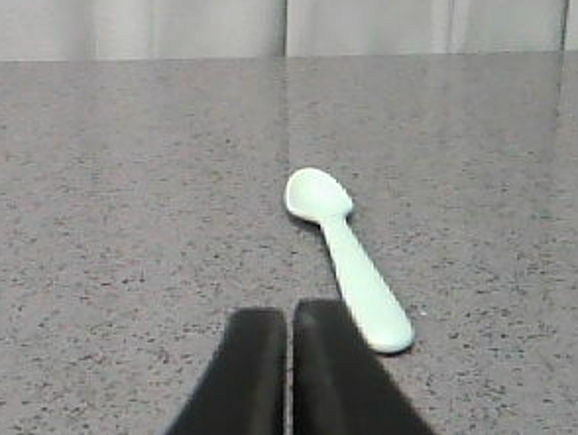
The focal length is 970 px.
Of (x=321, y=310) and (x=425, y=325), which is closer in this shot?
(x=321, y=310)

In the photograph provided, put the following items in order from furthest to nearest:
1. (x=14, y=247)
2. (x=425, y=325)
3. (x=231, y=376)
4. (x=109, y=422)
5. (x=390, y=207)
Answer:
(x=390, y=207)
(x=14, y=247)
(x=425, y=325)
(x=109, y=422)
(x=231, y=376)

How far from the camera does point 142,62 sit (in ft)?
2.447

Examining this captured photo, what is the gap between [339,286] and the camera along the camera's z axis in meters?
0.408

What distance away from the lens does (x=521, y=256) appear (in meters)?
0.445

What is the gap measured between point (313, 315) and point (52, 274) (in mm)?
331

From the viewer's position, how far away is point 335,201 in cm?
47.5

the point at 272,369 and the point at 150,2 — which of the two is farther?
the point at 150,2

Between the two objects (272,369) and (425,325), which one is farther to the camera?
(425,325)

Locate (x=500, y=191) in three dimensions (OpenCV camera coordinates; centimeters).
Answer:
(11.1, -1.4, 51.4)

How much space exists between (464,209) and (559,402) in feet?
0.539

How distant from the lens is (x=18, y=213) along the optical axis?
1.597 feet

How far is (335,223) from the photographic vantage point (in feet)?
1.486

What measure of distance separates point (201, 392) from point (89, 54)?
0.704 metres

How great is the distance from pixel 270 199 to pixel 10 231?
129 millimetres

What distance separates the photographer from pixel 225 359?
0.103 m

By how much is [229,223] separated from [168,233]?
31mm

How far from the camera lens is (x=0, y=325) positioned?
0.389m

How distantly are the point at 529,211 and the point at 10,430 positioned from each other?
0.277 metres

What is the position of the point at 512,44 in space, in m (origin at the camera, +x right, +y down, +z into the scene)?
(0.182, -0.141, 0.786)

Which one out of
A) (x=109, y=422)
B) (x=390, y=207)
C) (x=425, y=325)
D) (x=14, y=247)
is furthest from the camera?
(x=390, y=207)

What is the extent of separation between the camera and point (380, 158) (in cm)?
56.1

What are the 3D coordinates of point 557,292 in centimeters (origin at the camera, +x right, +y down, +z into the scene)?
(11.3, 3.1, 41.6)
